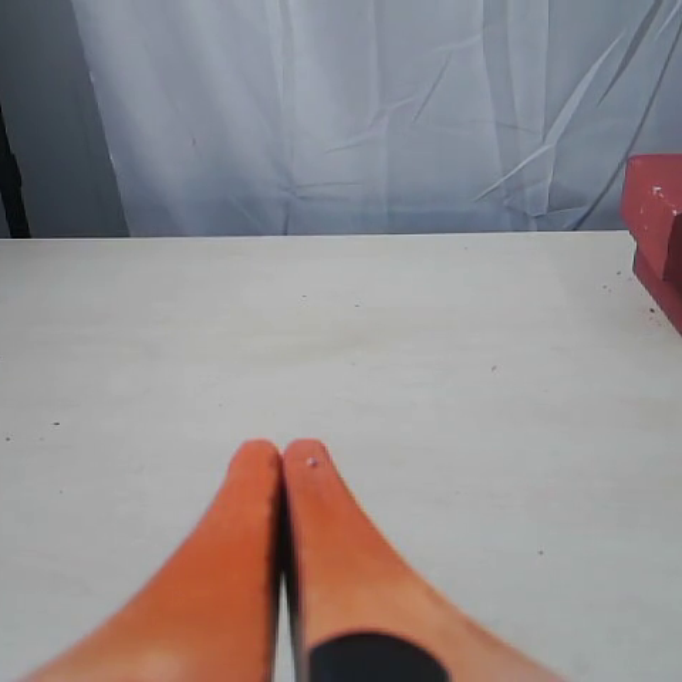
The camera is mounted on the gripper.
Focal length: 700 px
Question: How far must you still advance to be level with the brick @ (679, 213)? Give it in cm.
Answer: 34.1 cm

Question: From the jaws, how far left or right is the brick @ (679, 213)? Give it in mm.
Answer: right by 257 mm

